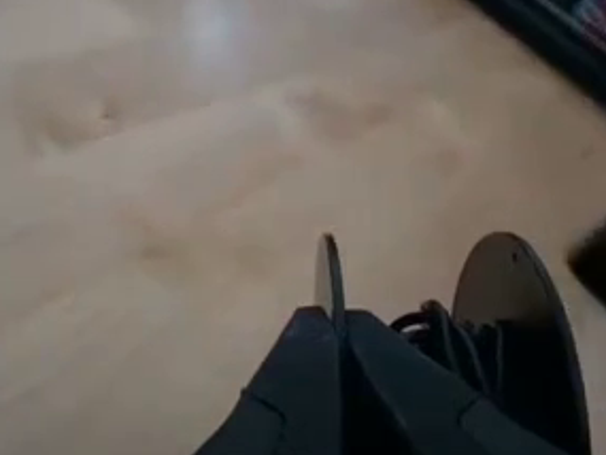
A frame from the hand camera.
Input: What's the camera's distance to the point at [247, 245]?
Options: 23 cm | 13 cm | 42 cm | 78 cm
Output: 23 cm
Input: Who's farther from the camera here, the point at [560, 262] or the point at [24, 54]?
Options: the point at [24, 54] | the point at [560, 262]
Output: the point at [560, 262]
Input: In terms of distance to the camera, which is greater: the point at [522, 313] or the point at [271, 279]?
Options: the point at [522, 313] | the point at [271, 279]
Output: the point at [271, 279]
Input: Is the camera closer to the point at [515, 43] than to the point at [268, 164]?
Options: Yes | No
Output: No
